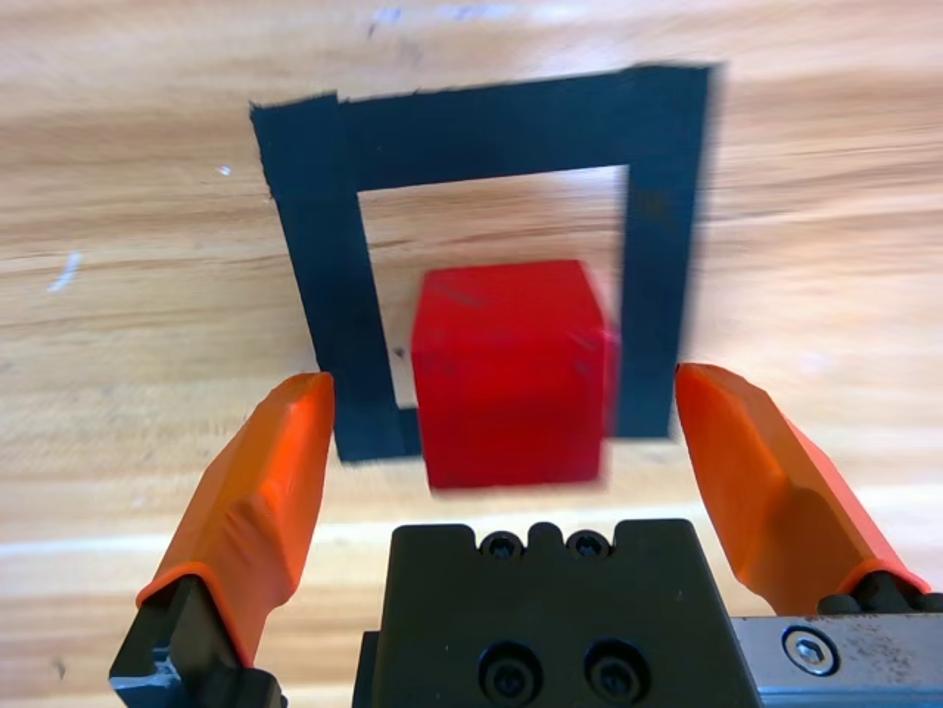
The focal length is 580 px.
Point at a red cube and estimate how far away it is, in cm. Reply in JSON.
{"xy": [516, 345], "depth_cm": 10.7}
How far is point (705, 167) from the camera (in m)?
0.134
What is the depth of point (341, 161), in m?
0.133
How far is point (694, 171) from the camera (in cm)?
13.4
